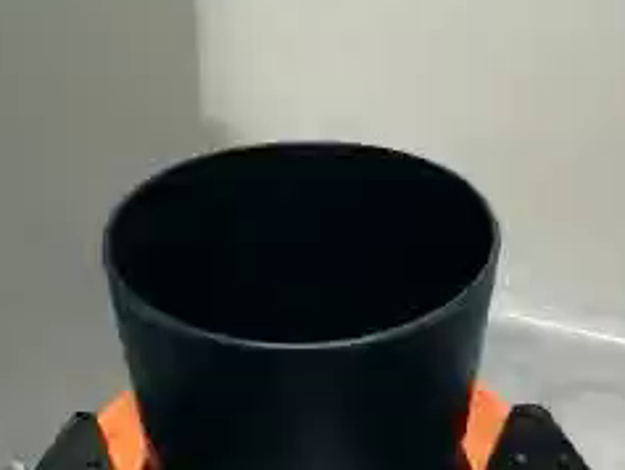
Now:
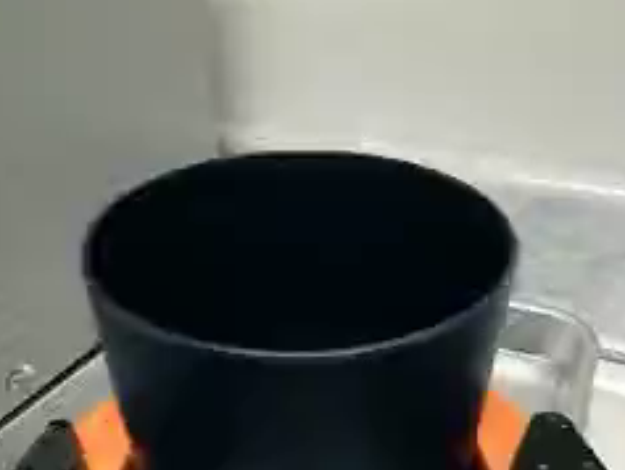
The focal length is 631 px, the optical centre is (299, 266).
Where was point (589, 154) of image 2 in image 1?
[541, 292]
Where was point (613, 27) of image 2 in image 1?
[559, 187]
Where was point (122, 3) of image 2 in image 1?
[133, 148]
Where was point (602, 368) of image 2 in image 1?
out of view
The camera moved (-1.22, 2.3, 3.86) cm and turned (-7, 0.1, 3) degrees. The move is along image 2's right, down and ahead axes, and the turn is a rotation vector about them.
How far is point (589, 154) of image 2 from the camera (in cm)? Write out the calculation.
Same point in image 1: (541, 292)
Lens distortion: small
With the camera's turn undone = (541, 292) rotated by (7, -0.1, -3) degrees = (540, 202)
Parallax in x = 540 - 589 = -49 px
Pixels from centre = 540 - 299 = 241 px
Depth = (focal length · move right - pixels from centre · move ahead) / parallax = (631 · (-1.22) - 241 · 3.86) / (-49) = (-769.82 - 930.26) / (-49) = -1700.08 / (-49) = 34.7 cm
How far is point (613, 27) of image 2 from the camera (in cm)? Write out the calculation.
Same point in image 1: (559, 187)
Lens distortion: small
With the camera's turn undone = (559, 187) rotated by (7, -0.1, -3) degrees = (557, 93)
Parallax in y = 93 - 27 = 66 px
Pixels from centre = 93 - 266 = -173 px
Depth = (focal length · move down - pixels from centre · move ahead) / parallax = (631 · 2.3 - (-173) · 3.86) / 66 = (1451.3 - (-667.78)) / 66 = 2119.08 / 66 = 32.1 cm
